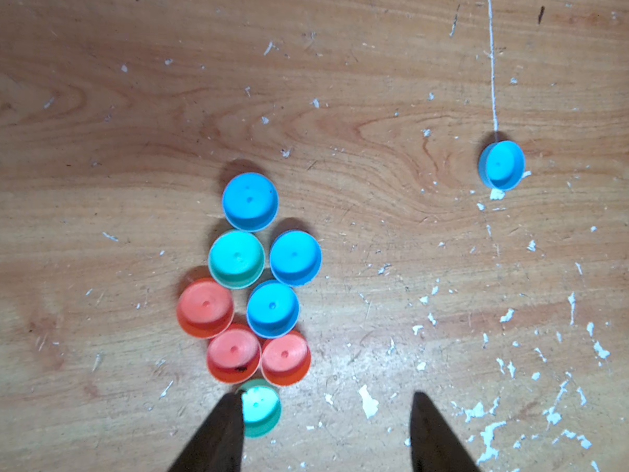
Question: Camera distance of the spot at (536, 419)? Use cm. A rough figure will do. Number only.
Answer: 25

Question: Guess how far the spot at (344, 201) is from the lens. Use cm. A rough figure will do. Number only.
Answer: 19

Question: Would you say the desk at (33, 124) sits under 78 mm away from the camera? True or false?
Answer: False

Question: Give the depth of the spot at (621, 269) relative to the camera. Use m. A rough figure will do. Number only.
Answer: 0.24

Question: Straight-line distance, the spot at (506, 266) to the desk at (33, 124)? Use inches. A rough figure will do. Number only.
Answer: 10

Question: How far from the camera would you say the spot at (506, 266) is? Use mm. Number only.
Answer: 219

